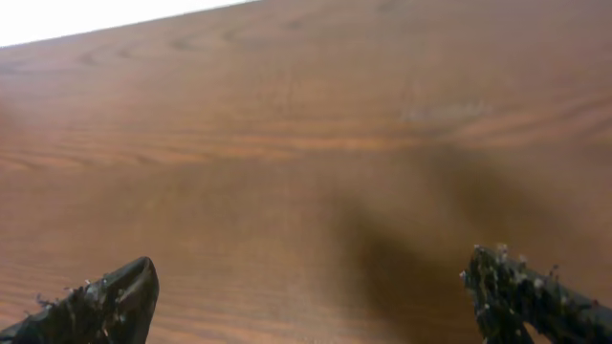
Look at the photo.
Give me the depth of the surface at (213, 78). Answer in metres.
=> 0.422 m
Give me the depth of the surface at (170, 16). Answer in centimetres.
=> 57.3 cm
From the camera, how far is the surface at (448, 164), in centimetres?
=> 26.8 cm
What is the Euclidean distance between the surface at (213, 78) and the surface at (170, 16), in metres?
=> 0.253 m
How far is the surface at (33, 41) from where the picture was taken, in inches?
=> 25.5 in
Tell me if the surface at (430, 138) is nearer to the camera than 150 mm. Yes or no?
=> No
